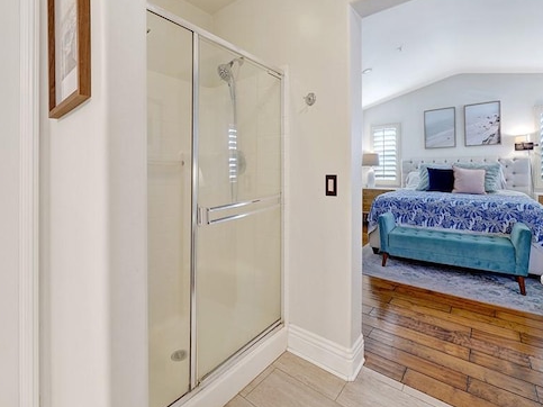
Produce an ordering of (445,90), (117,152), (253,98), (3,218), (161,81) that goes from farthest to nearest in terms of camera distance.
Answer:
(445,90) → (253,98) → (161,81) → (3,218) → (117,152)

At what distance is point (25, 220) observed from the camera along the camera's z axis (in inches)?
41.5

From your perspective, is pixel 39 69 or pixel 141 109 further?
pixel 39 69

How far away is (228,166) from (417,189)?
4016 mm

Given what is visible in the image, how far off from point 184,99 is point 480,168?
4.85 metres

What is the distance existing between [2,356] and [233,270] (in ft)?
3.55

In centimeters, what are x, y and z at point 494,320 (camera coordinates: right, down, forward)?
(166, 87, 232)

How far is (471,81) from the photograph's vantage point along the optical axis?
534 centimetres

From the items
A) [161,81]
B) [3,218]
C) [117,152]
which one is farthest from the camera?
[161,81]

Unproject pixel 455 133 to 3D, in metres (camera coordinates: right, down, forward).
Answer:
(3.31, -1.28, 5.47)

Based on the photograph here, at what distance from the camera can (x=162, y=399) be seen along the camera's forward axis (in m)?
1.27

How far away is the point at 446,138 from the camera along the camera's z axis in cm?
553

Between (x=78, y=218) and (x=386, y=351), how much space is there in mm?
1901

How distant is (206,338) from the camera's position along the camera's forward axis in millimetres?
1530

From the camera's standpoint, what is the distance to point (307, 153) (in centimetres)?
181

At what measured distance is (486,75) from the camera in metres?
5.22

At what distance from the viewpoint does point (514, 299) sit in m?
2.67

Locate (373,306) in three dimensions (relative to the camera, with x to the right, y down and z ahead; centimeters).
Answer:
(85, 86, 254)

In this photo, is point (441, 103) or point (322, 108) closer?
point (322, 108)

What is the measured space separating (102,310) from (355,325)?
4.67 ft

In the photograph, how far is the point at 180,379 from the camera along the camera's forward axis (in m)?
1.36

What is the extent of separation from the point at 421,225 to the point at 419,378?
213 centimetres
